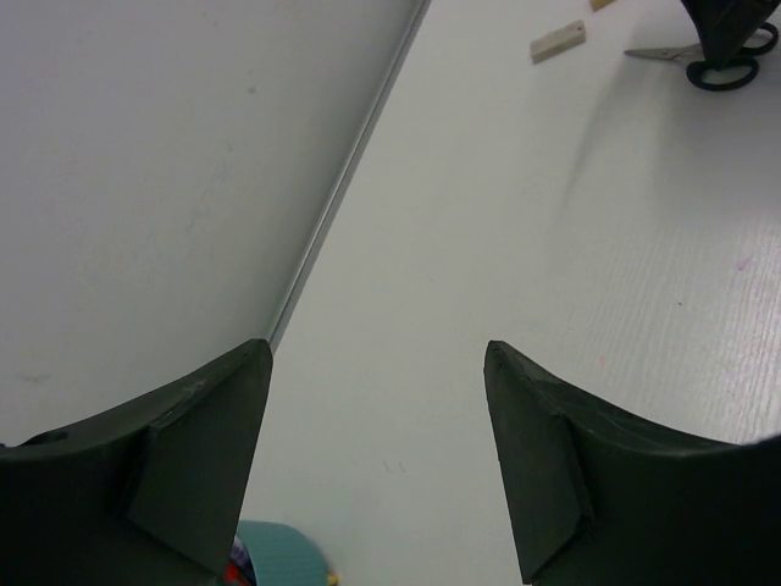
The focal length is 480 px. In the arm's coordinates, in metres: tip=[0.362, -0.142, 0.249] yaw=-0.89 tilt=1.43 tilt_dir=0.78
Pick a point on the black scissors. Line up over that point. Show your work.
Black scissors: pixel (690, 55)
Spot straight below the gripper: (602, 464)
Gap right in the image ~ 0.140 m
Gap up in the image ~ 0.310 m
Image right, in the arm's axes = (cos(yaw), sin(yaw)) = (cos(-0.89), sin(-0.89)) = (0.629, -0.777)
Image up, in the arm's axes = (-sin(yaw), cos(yaw)) = (0.777, 0.629)
Move = gap right * image right + gap up * image up = 0.140 * (0.629, -0.777) + 0.310 * (0.777, 0.629) = (0.329, 0.086) m
Target = tip + move = (0.362, -0.142) + (0.329, 0.086) = (0.691, -0.056) m
Length of the move = sqrt(0.329**2 + 0.086**2) = 0.340 m
Already lined up (within 0.02 m)? 0.340 >= 0.02, so no
